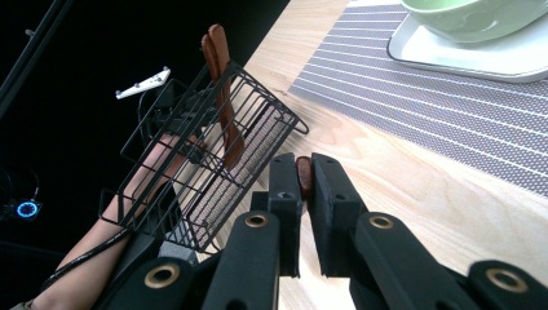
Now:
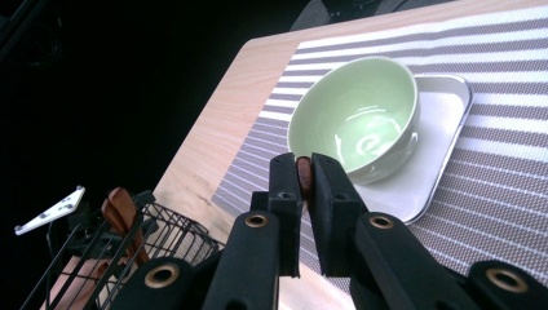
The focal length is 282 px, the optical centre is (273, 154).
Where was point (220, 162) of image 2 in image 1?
[299, 56]
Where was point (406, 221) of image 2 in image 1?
[542, 71]
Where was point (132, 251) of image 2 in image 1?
[221, 101]
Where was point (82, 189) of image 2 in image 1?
[168, 70]
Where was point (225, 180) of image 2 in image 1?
[304, 71]
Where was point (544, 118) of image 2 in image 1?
out of view
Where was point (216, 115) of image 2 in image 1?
[296, 15]
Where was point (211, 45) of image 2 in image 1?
out of view
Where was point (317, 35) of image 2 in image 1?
out of view
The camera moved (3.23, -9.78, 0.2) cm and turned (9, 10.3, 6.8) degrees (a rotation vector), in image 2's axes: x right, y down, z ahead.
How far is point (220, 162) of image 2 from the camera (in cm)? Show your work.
Match in image 1: (299, 56)
Lens distortion: small
Corrected for the turn = (299, 56) rotated by (-9, -10.3, -6.8) degrees = (239, 104)
Disparity in y = 104 - 162 = -58 px
Pixels from centre = 104 - 154 = -50 px
Depth = (focal length * move down - pixels from centre * move ahead) / disparity = (282 * (-9.78) - (-50) * 0.2) / (-58) = (-2757.96 - (-10)) / (-58) = -2747.96 / (-58) = 47.4 cm
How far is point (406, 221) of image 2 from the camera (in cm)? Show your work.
Match in image 1: (542, 71)
Lens distortion: small
Corrected for the turn = (542, 71) rotated by (-9, -10.3, -6.8) degrees = (444, 102)
Disparity in y = 102 - 221 = -119 px
Pixels from centre = 102 - 154 = -52 px
Depth = (focal length * move down - pixels from centre * move ahead) / disparity = (282 * (-9.78) - (-52) * 0.2) / (-119) = (-2757.96 - (-10.4)) / (-119) = -2747.56 / (-119) = 23.1 cm
